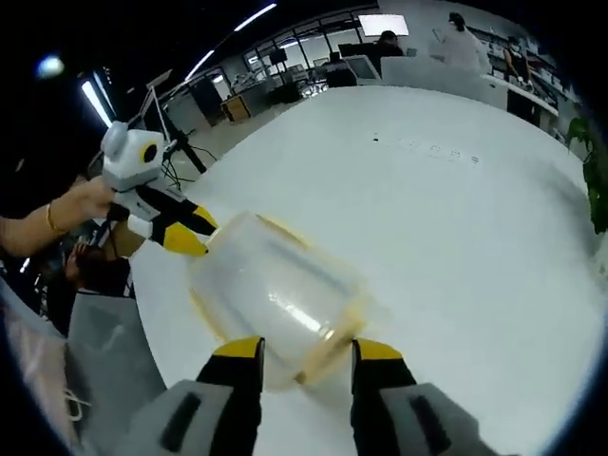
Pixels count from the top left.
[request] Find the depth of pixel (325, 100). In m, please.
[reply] 0.662 metres
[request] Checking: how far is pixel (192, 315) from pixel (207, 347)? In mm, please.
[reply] 62 millimetres
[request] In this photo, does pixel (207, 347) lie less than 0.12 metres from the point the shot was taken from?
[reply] no
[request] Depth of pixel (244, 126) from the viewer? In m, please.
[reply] 3.227 metres
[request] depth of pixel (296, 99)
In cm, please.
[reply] 340.2 centimetres
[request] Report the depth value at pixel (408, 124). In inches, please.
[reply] 14.3 inches
